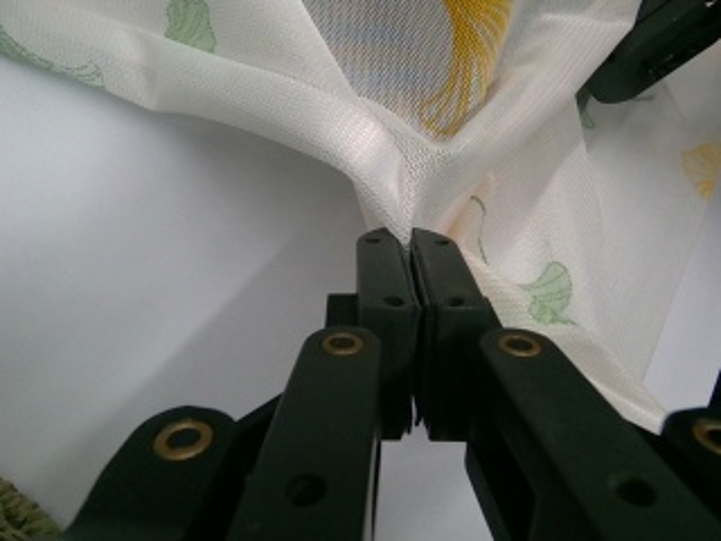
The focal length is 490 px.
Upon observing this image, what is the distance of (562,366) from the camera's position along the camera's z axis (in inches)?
2.67

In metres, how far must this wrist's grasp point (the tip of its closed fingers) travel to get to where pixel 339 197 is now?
0.060

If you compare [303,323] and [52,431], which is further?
[303,323]

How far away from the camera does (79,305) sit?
12.9 cm

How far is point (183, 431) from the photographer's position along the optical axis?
0.202ft

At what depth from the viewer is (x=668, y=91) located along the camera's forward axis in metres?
0.234

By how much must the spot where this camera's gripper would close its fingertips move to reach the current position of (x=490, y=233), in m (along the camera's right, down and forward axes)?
(0.032, -0.015, 0.056)

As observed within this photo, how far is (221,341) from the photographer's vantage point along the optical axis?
5.33 inches

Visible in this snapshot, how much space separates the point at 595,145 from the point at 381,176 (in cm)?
13.5

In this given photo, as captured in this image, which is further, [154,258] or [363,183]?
[154,258]

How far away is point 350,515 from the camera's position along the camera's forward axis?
0.047m

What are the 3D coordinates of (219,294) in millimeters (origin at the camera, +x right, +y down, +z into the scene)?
(-40, 7, 140)

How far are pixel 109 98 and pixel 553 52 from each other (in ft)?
0.469

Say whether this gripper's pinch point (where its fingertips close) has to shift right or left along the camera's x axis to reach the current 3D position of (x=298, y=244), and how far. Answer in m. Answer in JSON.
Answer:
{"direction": "left", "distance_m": 0.031}

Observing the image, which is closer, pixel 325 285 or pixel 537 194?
pixel 325 285

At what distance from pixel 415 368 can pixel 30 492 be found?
95 mm

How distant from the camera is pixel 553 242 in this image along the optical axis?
6.84 inches

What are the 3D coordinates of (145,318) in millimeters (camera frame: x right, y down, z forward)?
(-58, 13, 132)

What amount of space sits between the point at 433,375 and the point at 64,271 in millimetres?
105

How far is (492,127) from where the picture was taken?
0.149 meters

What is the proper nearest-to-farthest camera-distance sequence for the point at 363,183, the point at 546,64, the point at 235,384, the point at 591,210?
the point at 363,183, the point at 235,384, the point at 546,64, the point at 591,210

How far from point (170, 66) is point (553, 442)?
0.132 m

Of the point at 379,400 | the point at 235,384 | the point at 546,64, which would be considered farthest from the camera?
the point at 546,64

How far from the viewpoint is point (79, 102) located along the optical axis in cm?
14.7

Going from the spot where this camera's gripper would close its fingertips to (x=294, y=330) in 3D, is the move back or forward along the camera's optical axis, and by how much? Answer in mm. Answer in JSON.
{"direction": "forward", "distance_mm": 31}

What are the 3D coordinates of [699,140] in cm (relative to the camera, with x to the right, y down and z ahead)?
(16.1, -6.2, 22.7)
